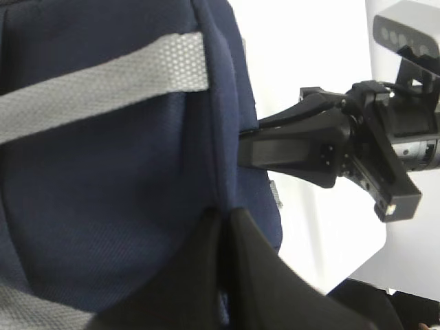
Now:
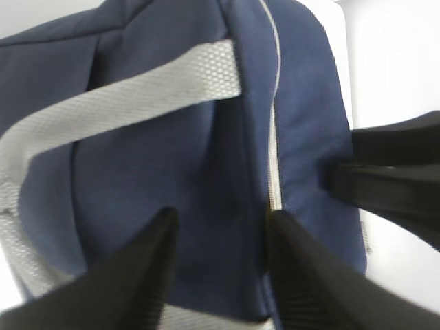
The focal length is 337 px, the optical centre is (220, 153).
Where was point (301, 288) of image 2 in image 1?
on the gripper
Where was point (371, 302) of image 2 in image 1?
on the gripper
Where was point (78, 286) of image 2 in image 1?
on the gripper
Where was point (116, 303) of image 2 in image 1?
on the gripper
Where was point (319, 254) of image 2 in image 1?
on the gripper
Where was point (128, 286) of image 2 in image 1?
on the gripper
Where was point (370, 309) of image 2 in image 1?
on the gripper
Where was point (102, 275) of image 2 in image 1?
on the gripper
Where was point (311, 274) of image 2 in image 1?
on the gripper
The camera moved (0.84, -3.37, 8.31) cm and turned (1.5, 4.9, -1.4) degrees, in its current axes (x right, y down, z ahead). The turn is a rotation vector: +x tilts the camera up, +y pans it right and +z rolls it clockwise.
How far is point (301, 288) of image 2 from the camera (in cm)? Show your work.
Match in image 1: it moves with the camera, so can't triangulate
Depth by eye ≈ 8.3 cm
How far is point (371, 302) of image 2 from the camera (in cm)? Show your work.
Match in image 1: it moves with the camera, so can't triangulate
Depth by eye ≈ 6.5 cm
